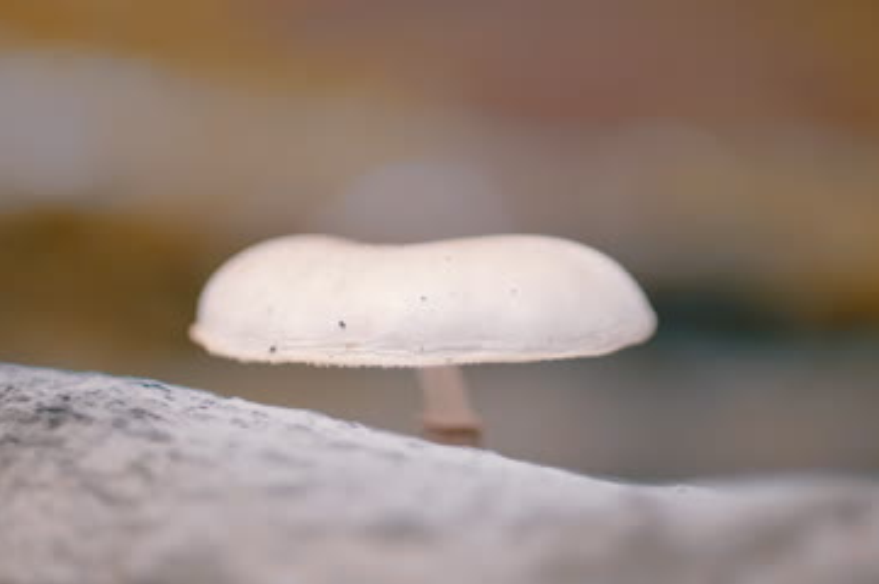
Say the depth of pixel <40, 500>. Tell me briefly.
Somewhere near 0.071 m.
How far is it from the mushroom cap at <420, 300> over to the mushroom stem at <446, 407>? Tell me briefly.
Just about 0.023 m.
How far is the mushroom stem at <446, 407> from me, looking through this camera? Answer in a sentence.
That's 0.111 m.
